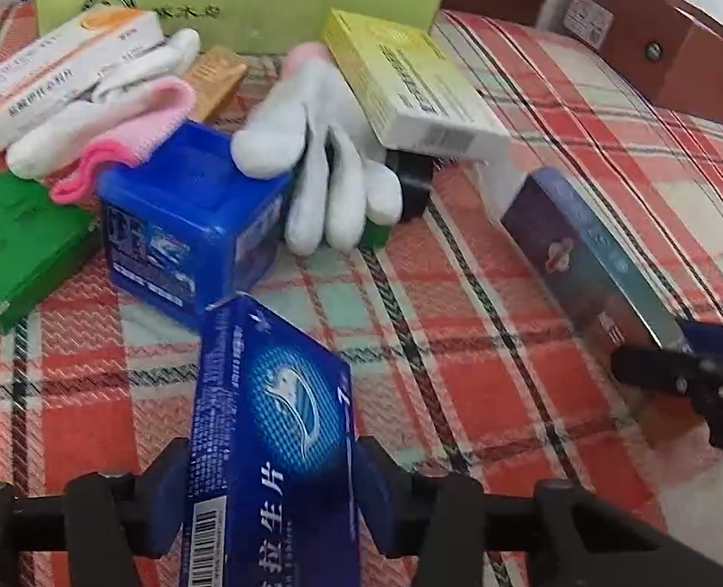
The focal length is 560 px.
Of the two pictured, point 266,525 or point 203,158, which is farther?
point 203,158

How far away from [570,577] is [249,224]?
0.150m

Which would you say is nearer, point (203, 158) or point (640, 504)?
point (203, 158)

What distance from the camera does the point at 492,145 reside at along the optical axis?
0.862 feet

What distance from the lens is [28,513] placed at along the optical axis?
0.254ft

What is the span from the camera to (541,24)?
2.016 feet

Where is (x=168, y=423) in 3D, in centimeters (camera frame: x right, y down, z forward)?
(-6.6, 4.5, 18.0)

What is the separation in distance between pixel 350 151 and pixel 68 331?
138mm

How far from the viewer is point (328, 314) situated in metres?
0.231

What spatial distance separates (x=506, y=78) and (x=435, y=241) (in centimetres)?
25.0

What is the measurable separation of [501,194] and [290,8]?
0.183m

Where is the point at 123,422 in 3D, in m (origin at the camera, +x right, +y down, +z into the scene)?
(-0.081, 0.045, 0.176)

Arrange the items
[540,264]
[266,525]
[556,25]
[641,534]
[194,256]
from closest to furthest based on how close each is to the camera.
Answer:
1. [641,534]
2. [266,525]
3. [194,256]
4. [540,264]
5. [556,25]

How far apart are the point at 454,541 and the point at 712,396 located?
14.3 centimetres

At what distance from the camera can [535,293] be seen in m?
0.280

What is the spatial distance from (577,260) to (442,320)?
2.77 inches

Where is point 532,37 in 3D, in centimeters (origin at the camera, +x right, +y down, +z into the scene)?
(19.3, -27.4, 54.0)

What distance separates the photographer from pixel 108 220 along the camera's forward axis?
185mm

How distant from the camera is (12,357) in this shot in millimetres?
178

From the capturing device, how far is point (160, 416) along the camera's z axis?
18.1 cm

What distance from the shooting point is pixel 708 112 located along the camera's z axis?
576 millimetres

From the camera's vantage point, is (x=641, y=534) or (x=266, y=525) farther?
(x=266, y=525)

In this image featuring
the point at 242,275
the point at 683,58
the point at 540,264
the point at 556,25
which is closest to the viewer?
the point at 242,275
